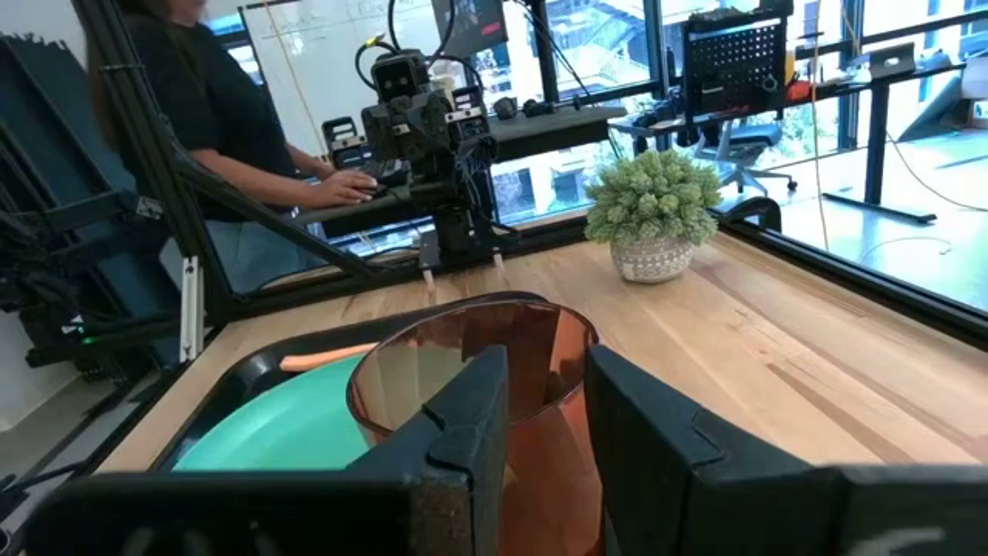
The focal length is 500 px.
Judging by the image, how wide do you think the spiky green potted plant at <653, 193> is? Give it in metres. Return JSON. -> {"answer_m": 0.132}
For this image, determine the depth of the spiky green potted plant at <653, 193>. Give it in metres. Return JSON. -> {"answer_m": 0.542}
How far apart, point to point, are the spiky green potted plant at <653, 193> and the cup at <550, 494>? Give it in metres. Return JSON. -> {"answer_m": 0.452}
